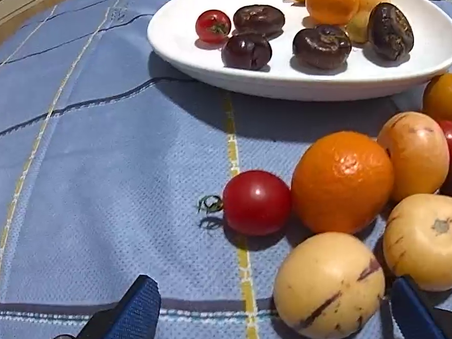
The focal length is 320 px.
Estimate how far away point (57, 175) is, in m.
0.171
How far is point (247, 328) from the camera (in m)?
0.119
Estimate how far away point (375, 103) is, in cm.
19.4
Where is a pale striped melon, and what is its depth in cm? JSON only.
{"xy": [329, 285], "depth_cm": 9.7}
